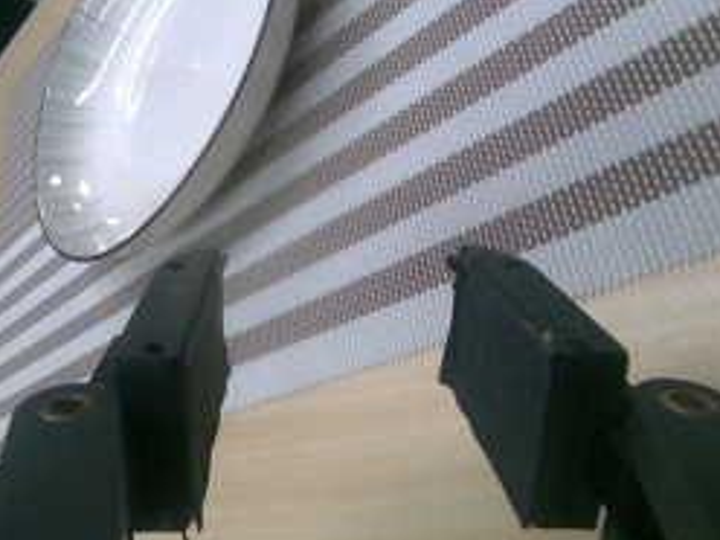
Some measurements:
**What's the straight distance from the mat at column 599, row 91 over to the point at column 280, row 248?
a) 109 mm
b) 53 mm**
a) 109 mm

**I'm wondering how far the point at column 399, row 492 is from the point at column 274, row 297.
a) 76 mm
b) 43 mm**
a) 76 mm

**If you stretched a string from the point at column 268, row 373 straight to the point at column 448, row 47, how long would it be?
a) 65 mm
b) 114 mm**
b) 114 mm

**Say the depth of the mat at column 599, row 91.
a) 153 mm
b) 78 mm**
a) 153 mm

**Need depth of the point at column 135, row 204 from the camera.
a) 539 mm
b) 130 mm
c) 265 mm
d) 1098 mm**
c) 265 mm

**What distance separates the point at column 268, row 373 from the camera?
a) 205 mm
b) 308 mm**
a) 205 mm

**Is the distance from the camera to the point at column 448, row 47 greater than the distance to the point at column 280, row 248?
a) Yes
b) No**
b) No

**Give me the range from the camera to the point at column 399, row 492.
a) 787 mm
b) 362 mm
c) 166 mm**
c) 166 mm

